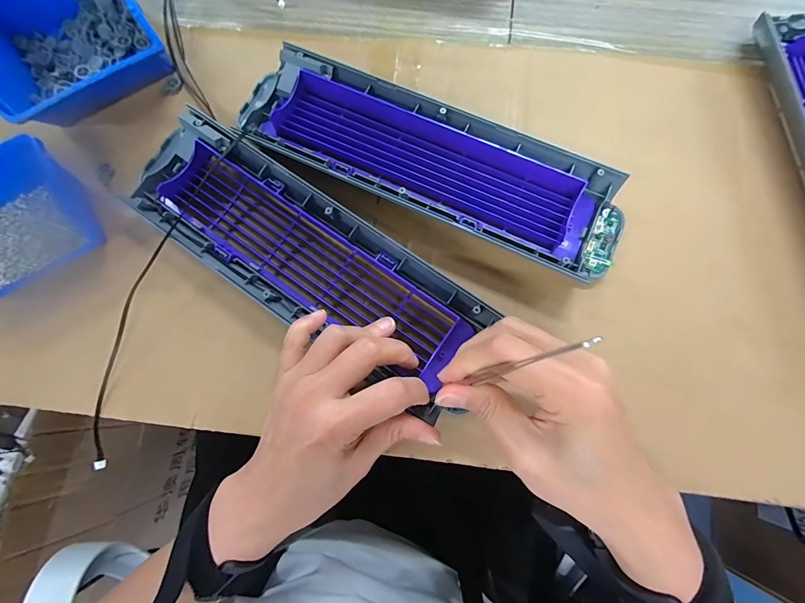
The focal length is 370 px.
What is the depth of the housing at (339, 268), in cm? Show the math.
Endpoints: (157, 156), (451, 359)
Physical span ≈ 25.2 cm
Span in the image = sqrt((451 - 157)^2 + (359 - 156)^2) = 357 px
Distance from the camera = focal length * physical span / span in the image = 370 * 25.2 / 357 = 26.1 cm
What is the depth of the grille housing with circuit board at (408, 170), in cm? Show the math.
Endpoints: (253, 91), (620, 234)
Physical span ≈ 29.0 cm
Span in the image = sqrt((620 - 253)^2 + (234 - 91)^2) = 394 px
Distance from the camera = focal length * physical span / span in the image = 370 * 29.0 / 394 = 27.2 cm
